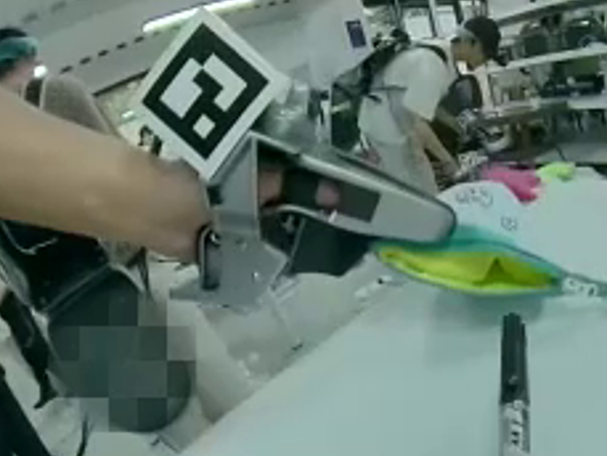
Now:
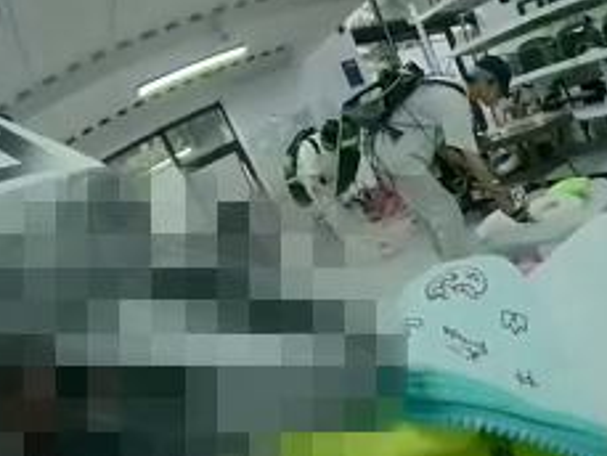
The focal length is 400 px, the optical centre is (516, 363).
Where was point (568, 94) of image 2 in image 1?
[566, 83]
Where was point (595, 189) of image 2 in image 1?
[579, 175]
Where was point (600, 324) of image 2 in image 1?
[560, 240]
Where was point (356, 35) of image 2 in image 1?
out of view
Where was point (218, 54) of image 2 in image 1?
out of view
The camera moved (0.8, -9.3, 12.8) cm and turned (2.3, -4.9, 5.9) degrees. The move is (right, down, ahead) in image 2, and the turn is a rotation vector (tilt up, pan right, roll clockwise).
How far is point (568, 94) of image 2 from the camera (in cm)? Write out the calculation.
In image 1: (566, 83)
Lens distortion: too large to triangulate
Depth by eye ~ 316.1 cm
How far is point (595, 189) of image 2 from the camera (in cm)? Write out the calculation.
In image 1: (579, 175)
Lens distortion: too large to triangulate
Depth by eye ~ 222.8 cm
